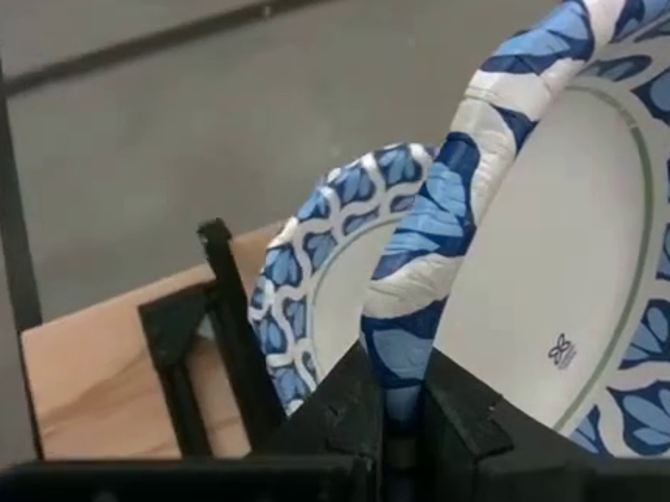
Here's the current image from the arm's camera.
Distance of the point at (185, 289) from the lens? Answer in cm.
44.2 cm
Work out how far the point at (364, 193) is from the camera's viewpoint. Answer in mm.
270 mm
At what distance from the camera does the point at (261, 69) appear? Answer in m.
1.449 m
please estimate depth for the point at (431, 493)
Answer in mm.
74 mm
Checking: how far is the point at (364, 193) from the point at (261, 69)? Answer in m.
1.294 m
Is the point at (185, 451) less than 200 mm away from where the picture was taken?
no
